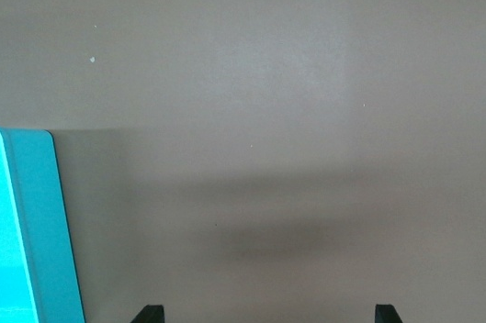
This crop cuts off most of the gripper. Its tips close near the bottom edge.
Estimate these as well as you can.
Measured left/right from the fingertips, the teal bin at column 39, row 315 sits 29.3cm left.
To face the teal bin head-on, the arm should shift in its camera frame down.
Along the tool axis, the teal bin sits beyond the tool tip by 24.7cm.
